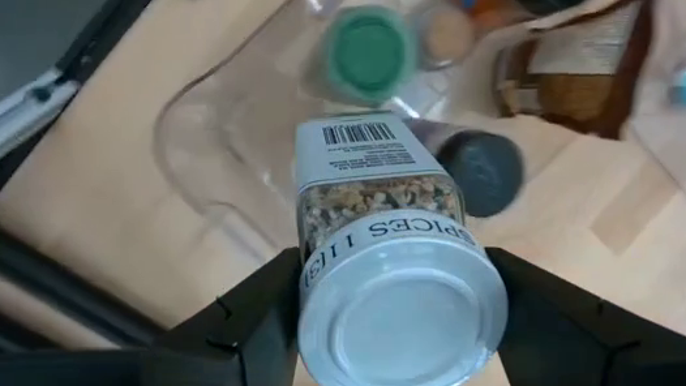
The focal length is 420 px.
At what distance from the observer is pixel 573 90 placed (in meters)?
0.239

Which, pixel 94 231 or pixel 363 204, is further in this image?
pixel 94 231

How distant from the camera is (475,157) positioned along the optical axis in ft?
0.694

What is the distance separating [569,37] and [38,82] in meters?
0.328

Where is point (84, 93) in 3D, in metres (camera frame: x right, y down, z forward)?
(-0.170, -0.065, 0.278)

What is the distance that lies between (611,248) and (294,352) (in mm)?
385

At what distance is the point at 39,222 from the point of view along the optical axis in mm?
290

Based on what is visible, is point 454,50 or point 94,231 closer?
point 454,50

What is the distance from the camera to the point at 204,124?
0.295 m

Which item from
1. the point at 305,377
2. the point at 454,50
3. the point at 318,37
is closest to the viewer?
the point at 454,50

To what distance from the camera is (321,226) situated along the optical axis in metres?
0.096

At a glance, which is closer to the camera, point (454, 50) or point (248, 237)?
point (454, 50)

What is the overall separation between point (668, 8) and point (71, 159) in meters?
0.469

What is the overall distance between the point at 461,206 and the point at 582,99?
0.177 m

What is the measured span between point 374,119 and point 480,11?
15.6 cm

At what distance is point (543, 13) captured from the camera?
0.736ft

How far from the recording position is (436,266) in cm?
8.0

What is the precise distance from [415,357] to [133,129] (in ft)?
0.873

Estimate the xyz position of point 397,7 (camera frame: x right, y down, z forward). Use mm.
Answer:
(39, -133, 300)

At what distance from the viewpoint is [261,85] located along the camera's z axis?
29.6 centimetres

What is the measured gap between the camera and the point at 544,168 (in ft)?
1.143

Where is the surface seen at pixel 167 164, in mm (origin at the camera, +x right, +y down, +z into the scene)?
(-122, -20, 297)

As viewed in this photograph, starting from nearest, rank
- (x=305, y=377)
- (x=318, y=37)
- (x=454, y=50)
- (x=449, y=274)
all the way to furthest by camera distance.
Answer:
(x=449, y=274) → (x=454, y=50) → (x=318, y=37) → (x=305, y=377)
